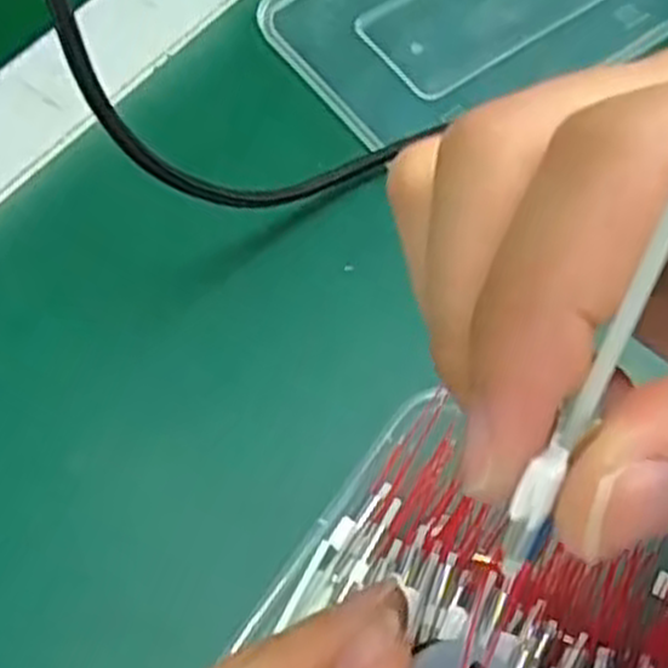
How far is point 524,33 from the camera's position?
1.289ft

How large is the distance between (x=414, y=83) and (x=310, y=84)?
1.63 inches

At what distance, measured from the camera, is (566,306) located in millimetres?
108

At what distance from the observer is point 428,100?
0.382 meters

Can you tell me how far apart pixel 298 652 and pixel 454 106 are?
0.902 feet

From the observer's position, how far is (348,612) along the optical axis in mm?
153

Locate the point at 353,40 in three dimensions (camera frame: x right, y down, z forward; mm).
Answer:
(9, -119, 394)

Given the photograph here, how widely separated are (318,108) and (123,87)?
0.255ft

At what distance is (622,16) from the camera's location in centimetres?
39.7

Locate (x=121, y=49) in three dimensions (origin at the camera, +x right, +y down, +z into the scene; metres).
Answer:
(-0.084, -0.113, 0.392)

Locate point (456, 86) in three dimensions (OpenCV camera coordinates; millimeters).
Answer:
(49, -99, 382)

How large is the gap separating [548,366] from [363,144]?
274 mm

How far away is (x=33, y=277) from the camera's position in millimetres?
342

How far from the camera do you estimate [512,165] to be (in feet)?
0.404

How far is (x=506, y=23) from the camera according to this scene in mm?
393

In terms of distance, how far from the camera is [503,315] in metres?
0.110

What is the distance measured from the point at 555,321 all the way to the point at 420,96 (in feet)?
0.953
